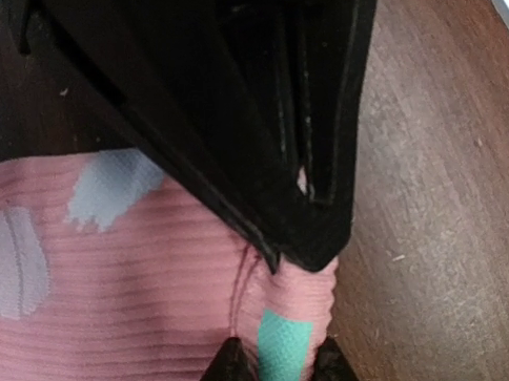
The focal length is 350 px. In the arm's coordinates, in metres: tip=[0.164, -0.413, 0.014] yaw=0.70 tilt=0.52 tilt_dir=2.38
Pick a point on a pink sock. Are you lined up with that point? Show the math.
Pink sock: pixel (90, 283)
Where the gripper would land: (280, 354)
Offset right in the picture ≈ -0.060 m
Offset up in the picture ≈ 0.018 m
Picture right, in the arm's axes = (cos(yaw), sin(yaw)) = (cos(0.70), sin(0.70)) = (0.765, 0.644)
Picture up, in the arm's axes = (-sin(yaw), cos(yaw)) = (-0.644, 0.765)
Move = offset right × picture right + offset up × picture up = -0.060 × (0.765, 0.644) + 0.018 × (-0.644, 0.765) = (-0.057, -0.025) m
Target = tip + move = (0.164, -0.413) + (-0.057, -0.025) = (0.107, -0.438) m
Distance to move = √((-0.057)² + (-0.025)²) = 0.062 m
Lined up (within 0.02 m)? 0.062 ≥ 0.02, so no
